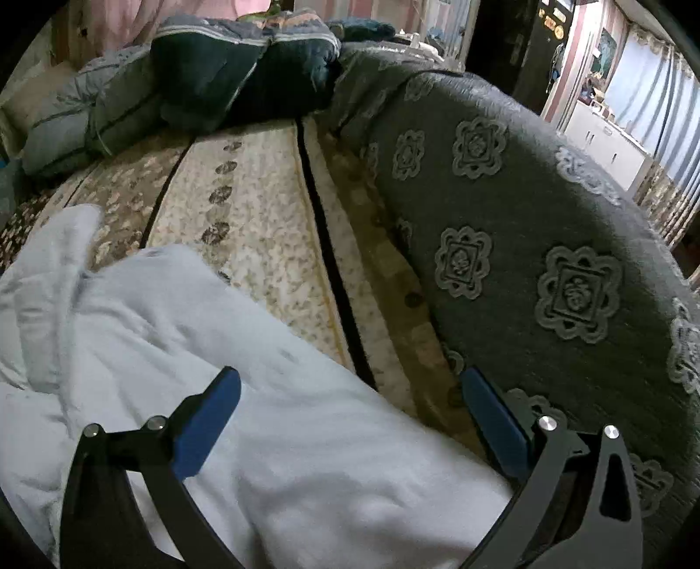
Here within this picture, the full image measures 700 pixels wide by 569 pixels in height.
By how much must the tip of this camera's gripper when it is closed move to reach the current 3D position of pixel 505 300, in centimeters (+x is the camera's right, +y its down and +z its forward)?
(13.2, -2.5, 7.2)

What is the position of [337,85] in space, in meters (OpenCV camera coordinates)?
(-0.031, -0.523, 0.550)

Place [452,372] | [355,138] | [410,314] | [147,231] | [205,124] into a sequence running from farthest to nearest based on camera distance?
[205,124] → [355,138] → [147,231] → [410,314] → [452,372]

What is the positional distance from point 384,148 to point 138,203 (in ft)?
1.579

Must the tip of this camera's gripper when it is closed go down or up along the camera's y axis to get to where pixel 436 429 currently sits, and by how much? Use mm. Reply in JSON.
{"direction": "down", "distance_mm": 100}

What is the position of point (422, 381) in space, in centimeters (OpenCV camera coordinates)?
(7.4, 9.4, 25.1)

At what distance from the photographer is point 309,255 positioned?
350 millimetres

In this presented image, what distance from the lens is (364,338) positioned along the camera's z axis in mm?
286

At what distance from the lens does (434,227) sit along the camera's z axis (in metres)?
0.286

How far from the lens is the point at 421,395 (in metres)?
0.243

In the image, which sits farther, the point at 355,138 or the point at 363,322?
the point at 355,138

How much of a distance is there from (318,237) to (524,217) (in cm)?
26.3

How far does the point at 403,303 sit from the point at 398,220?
119 millimetres

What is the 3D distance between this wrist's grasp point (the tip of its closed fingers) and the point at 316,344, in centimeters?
16.0

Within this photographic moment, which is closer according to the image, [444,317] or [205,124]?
[444,317]

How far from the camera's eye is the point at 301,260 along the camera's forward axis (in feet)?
1.134

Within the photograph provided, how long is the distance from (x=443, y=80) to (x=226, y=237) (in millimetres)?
393

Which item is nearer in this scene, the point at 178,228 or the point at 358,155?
the point at 178,228

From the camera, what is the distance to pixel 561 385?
144mm

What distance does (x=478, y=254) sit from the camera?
23.0 cm

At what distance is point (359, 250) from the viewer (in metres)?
0.347

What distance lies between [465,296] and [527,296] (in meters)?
0.069

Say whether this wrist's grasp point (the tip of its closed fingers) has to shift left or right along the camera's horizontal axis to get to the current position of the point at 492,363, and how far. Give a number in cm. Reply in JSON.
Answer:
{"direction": "right", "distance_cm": 12.6}

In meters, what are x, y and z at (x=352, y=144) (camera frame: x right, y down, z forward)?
(0.006, -0.276, 0.466)

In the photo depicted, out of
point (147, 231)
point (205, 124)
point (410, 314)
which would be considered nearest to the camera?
point (410, 314)

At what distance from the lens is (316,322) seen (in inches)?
11.71

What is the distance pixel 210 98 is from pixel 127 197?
0.327m
